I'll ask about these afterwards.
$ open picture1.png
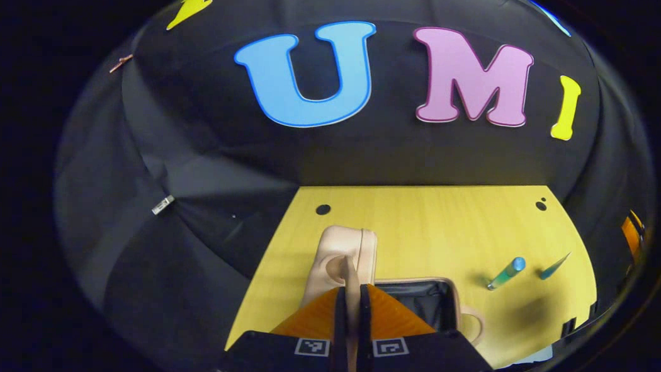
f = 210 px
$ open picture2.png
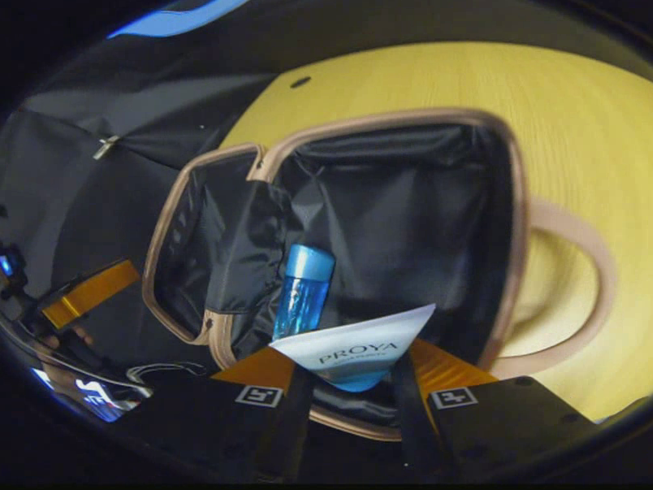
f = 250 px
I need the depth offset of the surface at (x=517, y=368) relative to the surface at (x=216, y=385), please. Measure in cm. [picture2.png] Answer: roughly 5.5 cm
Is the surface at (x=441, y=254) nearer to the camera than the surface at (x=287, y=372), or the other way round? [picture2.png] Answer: the surface at (x=287, y=372)
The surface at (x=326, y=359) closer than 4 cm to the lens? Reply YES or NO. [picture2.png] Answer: NO
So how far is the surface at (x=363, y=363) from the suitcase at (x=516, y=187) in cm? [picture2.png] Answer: roughly 14.8 cm
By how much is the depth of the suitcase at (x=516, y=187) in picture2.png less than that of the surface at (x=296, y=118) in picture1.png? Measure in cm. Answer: 41.1 cm
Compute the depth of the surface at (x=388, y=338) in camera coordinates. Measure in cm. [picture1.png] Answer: roughly 6.5 cm
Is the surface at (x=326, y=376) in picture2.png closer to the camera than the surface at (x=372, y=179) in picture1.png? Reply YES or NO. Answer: YES
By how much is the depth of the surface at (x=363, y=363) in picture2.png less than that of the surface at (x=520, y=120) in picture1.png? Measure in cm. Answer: 27.1 cm
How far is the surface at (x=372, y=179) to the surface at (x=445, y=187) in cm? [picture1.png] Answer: roughly 29.3 cm
